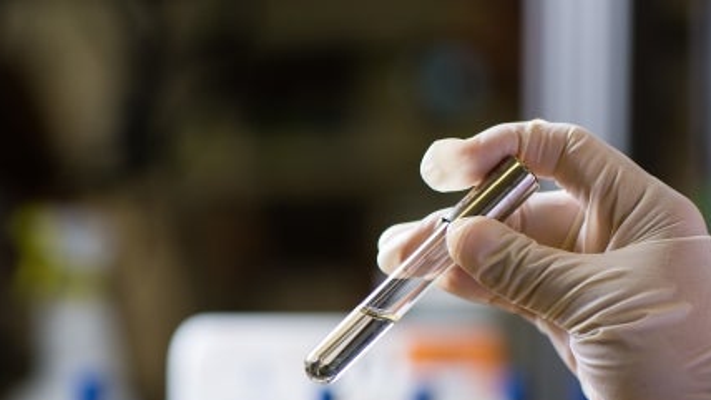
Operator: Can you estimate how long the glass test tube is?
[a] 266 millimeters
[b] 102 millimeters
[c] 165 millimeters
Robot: b
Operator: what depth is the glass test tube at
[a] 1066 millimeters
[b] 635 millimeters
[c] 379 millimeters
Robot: b
